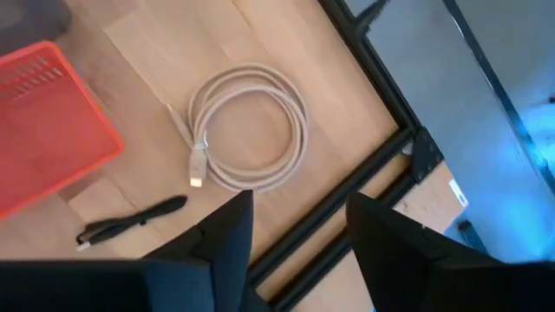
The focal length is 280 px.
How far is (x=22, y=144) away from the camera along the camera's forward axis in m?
0.280

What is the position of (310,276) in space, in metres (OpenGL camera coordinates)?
(0.042, -0.153, -0.355)

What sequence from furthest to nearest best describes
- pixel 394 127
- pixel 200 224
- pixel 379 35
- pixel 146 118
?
pixel 379 35 → pixel 394 127 → pixel 146 118 → pixel 200 224

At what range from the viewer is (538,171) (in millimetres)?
1762

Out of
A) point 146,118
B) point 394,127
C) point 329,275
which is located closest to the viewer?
point 146,118

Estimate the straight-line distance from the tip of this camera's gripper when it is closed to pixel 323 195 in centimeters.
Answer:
27.9

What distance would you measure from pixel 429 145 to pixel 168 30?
37.3cm

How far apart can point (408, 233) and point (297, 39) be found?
0.338 metres

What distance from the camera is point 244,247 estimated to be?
0.086m

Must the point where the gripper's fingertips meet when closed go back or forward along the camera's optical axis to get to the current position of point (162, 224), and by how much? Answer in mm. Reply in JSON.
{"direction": "forward", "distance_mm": 213}

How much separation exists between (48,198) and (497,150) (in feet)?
6.780

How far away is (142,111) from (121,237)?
0.465 feet

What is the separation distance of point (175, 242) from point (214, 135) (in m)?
0.279

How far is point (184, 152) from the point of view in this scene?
1.075 feet

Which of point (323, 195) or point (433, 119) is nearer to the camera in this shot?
point (323, 195)

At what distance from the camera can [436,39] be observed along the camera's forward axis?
1505mm

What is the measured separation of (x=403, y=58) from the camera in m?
1.446

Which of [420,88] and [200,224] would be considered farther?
[420,88]

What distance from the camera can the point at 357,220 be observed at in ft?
0.311

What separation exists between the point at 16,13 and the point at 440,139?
170.9 centimetres

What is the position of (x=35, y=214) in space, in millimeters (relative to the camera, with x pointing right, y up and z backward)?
(-247, -61, -286)

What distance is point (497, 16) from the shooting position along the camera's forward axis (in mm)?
1626

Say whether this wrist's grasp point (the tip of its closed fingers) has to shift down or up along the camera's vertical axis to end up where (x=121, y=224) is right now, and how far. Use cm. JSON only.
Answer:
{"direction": "down", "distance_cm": 5.7}

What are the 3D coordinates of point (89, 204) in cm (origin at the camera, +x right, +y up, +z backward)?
(-20.0, -5.3, -30.0)

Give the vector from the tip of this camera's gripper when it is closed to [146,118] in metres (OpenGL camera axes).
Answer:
(-0.156, 0.059, -0.205)

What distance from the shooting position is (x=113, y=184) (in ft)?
1.005

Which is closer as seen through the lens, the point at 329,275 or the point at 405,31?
the point at 329,275
